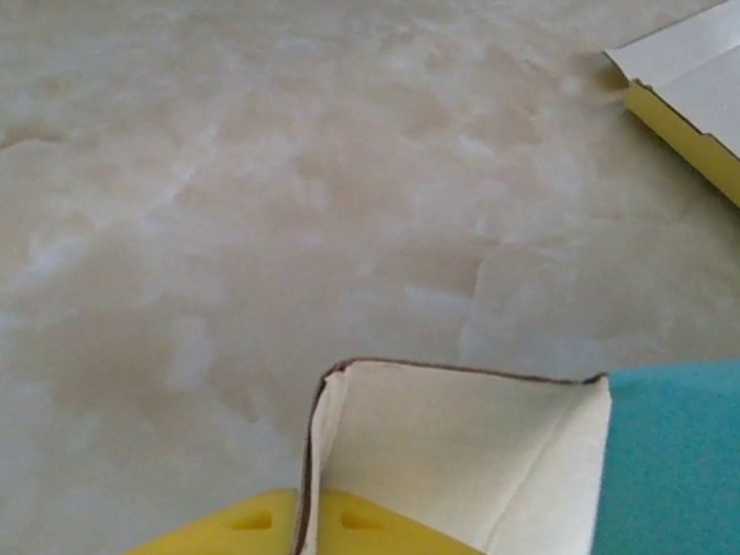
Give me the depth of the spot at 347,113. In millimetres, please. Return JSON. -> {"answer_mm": 278}
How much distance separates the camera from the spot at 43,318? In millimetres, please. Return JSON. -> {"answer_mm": 189}
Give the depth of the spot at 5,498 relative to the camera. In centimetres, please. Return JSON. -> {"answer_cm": 16.0}
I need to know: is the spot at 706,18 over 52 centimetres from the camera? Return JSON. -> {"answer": false}
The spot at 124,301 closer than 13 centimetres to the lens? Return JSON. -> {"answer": false}
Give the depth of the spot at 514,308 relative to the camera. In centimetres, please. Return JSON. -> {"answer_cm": 24.5}
